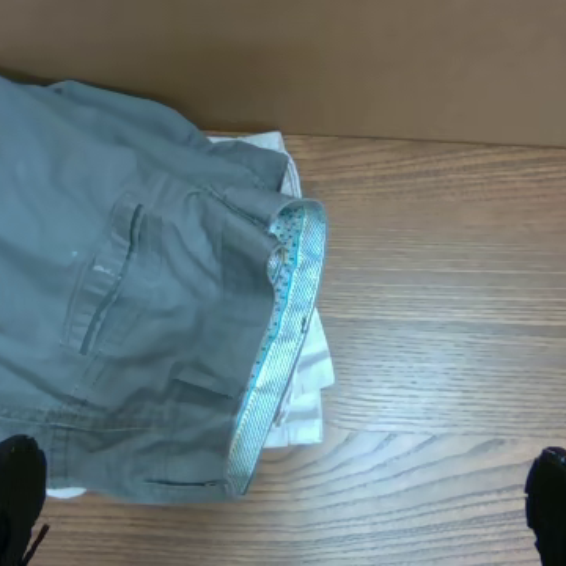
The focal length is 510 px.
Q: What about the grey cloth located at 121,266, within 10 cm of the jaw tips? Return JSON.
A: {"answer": false}
